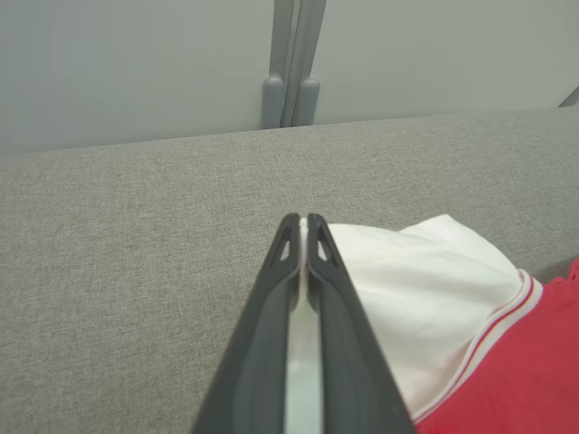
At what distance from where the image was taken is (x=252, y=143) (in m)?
0.271

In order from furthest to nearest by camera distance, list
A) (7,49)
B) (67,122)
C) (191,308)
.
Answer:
(67,122)
(7,49)
(191,308)

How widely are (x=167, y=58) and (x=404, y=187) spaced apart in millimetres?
413

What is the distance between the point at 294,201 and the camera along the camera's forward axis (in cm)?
22.7

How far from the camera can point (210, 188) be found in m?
0.227

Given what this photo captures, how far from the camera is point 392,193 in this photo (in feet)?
0.798

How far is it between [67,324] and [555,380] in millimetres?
283

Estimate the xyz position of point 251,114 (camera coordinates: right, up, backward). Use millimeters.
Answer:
(-76, 208, -584)

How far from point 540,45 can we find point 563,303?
760mm

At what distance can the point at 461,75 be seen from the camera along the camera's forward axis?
0.646m

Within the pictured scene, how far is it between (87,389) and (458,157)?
0.338 metres

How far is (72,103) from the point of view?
0.458 metres

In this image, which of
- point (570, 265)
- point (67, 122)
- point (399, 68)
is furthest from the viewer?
point (399, 68)

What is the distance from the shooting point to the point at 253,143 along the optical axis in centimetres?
27.1

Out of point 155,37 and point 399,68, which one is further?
point 399,68

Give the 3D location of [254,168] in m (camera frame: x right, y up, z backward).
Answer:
(-0.029, 0.041, -0.246)

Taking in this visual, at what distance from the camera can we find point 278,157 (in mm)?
259

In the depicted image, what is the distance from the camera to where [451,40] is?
1.814ft

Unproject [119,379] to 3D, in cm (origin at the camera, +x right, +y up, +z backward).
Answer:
(-8.7, -8.4, -15.1)

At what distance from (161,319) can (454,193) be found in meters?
0.246

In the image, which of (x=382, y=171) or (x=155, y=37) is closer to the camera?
(x=382, y=171)

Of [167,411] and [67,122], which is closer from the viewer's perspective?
[167,411]

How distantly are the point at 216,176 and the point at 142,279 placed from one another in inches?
3.75
